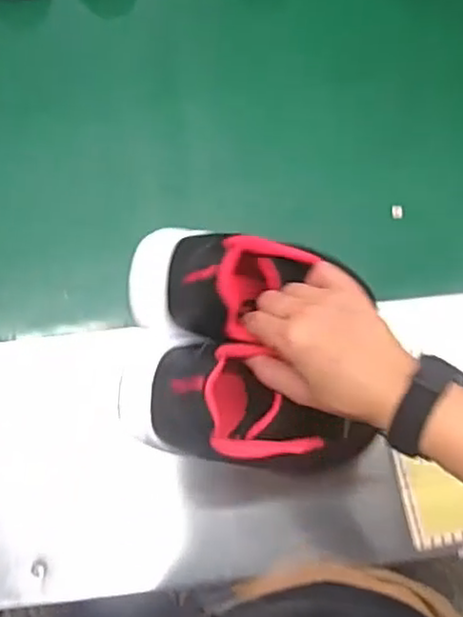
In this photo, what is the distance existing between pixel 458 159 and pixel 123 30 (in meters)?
0.425

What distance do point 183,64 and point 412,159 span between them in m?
0.288

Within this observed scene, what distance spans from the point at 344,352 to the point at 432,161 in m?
0.380

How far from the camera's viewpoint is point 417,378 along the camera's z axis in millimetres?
443

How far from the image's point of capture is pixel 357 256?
77.7 cm

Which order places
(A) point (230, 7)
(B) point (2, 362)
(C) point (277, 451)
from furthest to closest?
(A) point (230, 7) > (B) point (2, 362) > (C) point (277, 451)

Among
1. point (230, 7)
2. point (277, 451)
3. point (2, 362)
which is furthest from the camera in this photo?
point (230, 7)

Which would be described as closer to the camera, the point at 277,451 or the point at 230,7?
the point at 277,451

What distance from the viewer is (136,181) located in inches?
29.39

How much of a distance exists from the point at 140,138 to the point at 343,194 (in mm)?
243

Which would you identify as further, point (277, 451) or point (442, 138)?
point (442, 138)

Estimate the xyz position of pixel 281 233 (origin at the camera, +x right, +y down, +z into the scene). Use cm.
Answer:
(5.6, -8.7, 75.9)

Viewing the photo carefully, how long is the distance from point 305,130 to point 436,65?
0.550ft

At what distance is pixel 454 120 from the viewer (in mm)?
745

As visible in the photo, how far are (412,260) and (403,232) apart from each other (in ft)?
0.108

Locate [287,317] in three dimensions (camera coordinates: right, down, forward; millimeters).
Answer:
(37, 4, 460)

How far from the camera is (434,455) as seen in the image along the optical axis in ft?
1.425

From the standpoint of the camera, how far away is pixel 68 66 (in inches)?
30.76

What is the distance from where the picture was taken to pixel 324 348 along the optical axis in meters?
0.452

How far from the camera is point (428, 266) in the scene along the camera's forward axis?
0.773 meters

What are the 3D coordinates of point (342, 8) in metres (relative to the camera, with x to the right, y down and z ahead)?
(0.132, -0.356, 0.757)

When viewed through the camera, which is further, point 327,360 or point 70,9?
point 70,9

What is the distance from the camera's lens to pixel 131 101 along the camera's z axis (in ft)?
2.522
